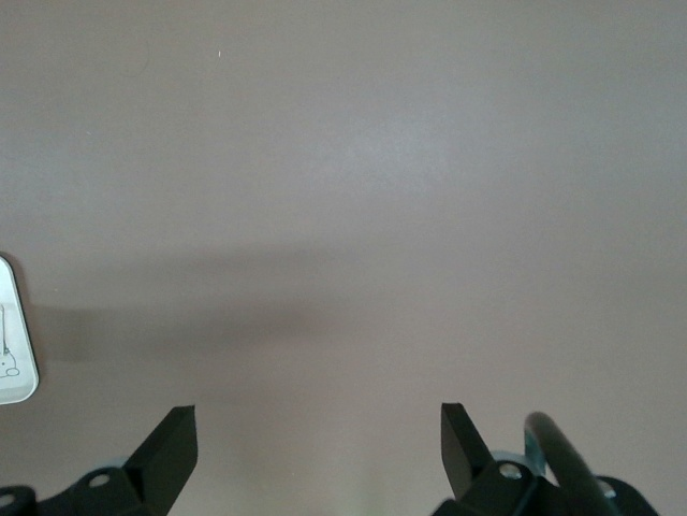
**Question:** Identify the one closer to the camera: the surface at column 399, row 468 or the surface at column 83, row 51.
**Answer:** The surface at column 83, row 51.

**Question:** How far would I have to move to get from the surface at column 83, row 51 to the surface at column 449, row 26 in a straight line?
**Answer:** ~47.8 cm.

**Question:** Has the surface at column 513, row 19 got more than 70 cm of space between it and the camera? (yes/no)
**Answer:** No.

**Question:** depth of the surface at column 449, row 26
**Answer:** ~54.4 cm.

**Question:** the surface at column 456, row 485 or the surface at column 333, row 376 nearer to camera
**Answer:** The surface at column 456, row 485.

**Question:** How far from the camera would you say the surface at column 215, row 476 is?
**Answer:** ~63.3 cm.

